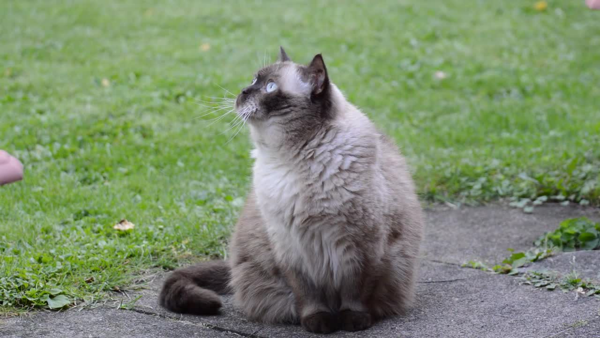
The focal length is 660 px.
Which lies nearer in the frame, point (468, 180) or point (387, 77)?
point (468, 180)

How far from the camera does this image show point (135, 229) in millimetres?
4520

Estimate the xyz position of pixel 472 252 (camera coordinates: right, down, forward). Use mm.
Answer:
(1160, 563, 4461)

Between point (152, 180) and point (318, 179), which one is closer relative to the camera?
point (318, 179)

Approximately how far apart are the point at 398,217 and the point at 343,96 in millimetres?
725

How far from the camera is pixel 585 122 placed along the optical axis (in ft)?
22.6

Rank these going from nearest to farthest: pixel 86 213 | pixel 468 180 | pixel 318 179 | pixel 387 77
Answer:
pixel 318 179 < pixel 86 213 < pixel 468 180 < pixel 387 77

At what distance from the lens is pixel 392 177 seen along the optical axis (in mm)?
3457

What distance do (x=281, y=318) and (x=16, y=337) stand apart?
128 centimetres

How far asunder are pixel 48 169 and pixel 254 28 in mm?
5079

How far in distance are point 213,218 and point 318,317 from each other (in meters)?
1.80

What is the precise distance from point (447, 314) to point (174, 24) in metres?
7.78

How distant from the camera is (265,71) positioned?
11.3 ft

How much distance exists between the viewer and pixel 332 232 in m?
3.14

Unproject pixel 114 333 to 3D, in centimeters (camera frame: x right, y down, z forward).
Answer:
(-89, 79, 318)

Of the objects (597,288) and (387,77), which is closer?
(597,288)

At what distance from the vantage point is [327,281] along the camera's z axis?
3.28m

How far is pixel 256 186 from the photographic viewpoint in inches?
132

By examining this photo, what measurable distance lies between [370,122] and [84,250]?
1992mm

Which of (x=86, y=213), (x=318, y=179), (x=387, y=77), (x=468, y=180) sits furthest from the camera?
(x=387, y=77)

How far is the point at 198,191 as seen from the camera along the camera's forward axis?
5.36 m

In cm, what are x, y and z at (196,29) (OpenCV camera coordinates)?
(-155, -208, 991)

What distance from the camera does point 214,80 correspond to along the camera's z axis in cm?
789
